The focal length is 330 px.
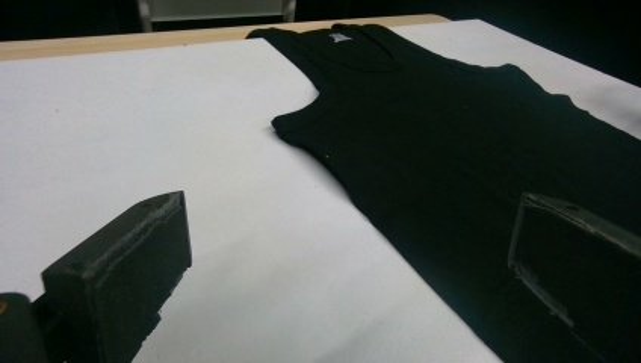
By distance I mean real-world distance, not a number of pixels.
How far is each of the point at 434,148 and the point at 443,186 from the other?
0.050m

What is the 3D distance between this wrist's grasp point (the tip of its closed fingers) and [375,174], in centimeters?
14.0

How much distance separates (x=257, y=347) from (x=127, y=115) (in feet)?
0.682

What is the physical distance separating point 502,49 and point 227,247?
576 millimetres

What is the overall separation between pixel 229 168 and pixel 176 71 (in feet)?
0.499

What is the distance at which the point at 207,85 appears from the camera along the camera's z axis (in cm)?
31.0

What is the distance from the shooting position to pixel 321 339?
0.157 metres

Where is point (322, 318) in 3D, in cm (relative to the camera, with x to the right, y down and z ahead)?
(0.1, 6.9, 16.5)

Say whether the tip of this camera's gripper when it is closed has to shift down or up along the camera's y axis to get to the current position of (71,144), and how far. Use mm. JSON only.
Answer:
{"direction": "up", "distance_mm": 33}

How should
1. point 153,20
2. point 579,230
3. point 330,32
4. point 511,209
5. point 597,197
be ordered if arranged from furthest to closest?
point 153,20 → point 330,32 → point 597,197 → point 511,209 → point 579,230

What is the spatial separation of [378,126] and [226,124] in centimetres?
13.5

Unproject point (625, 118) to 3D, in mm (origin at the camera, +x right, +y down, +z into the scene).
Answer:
(389, -81, 417)

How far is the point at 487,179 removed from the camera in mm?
269

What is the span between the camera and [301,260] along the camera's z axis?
18.7 centimetres

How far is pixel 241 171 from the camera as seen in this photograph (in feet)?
0.762

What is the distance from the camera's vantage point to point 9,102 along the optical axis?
24.7 centimetres

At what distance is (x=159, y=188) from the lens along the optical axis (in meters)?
0.209

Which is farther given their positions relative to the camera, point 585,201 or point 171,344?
point 585,201

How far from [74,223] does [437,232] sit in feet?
0.714

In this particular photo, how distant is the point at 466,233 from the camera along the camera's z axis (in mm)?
220

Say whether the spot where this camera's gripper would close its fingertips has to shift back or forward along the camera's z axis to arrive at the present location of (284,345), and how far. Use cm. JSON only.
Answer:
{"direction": "forward", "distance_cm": 3.9}

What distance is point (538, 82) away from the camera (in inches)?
18.22

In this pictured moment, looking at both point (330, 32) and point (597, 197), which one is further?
point (330, 32)

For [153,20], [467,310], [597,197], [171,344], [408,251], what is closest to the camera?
[171,344]

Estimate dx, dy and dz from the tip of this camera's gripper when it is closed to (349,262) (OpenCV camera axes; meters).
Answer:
(0.007, 0.040, 0.078)

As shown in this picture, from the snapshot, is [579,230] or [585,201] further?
[585,201]

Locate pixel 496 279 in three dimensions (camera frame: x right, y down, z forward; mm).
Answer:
(106, 59, 197)
